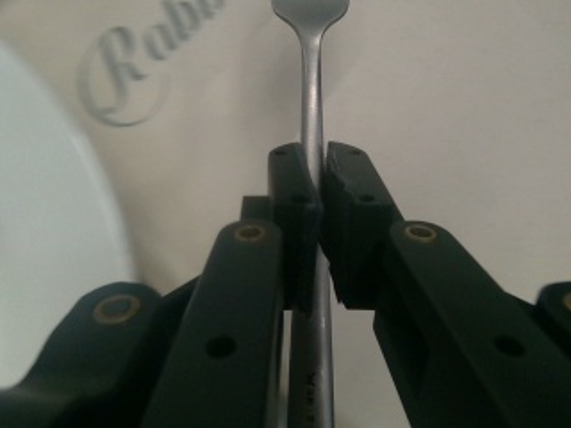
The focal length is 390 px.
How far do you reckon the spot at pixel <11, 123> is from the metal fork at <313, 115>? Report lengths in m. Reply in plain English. The estimated distance from the metal fork at <313, 115> to the spot at pixel <11, 123> is 0.081 metres.
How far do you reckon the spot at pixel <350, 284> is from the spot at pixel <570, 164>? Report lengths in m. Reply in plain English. The estimated distance from the spot at pixel <570, 164> to the spot at pixel <350, 284> is 0.147 metres.
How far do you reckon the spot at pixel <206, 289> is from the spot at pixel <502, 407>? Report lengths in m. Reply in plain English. The estimated distance from the spot at pixel <502, 407> to the spot at pixel <206, 289> is 0.044 metres.
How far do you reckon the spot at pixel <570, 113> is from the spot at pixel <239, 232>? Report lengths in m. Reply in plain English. The estimated distance from the spot at pixel <239, 232> to the spot at pixel <570, 113> is 0.175 metres.
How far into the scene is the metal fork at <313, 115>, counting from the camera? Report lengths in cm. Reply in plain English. The metal fork at <313, 115> sits 11.0 centimetres from the camera.
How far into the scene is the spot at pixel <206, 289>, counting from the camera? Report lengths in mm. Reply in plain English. The spot at pixel <206, 289> is at a depth of 63 millimetres.
